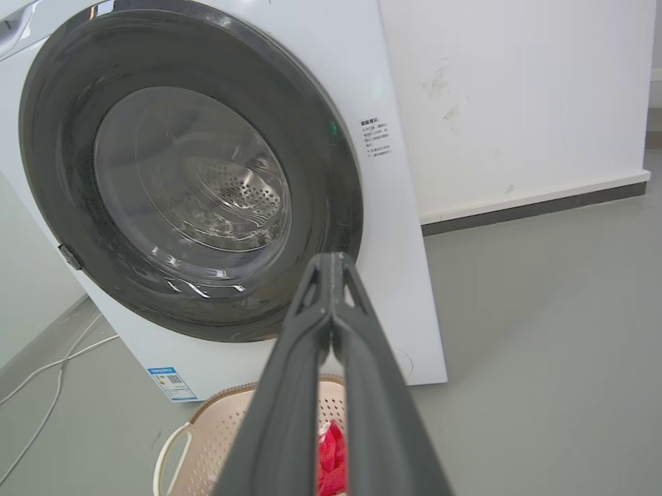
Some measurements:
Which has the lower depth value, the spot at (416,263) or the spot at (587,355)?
the spot at (416,263)
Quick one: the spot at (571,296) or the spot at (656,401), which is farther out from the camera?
the spot at (571,296)
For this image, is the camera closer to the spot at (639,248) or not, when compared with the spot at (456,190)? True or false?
true
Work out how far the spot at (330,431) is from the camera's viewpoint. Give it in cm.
about 57 cm
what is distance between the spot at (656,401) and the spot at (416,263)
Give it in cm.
about 46 cm
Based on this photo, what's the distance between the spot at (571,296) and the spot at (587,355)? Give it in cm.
about 17 cm
